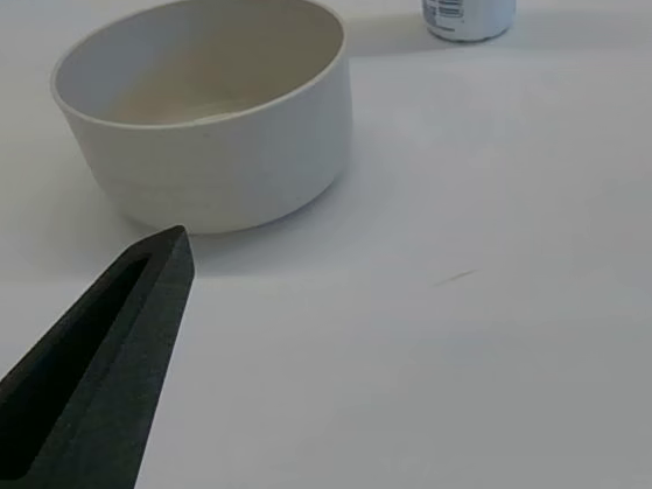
Q: What is the distance between the camera and the spot at (433,182)? No need to be exact.
A: about 317 mm
Q: Order the spot at (113,424) and the spot at (576,152) by distance to the camera: which is closest?
A: the spot at (113,424)
Q: Find the distance between the spot at (576,152) and the spot at (532,358). No need to be exact.
A: about 125 mm
Q: How far into the scene is the spot at (247,13), counting from the camera? No need to be exact.
A: about 345 mm
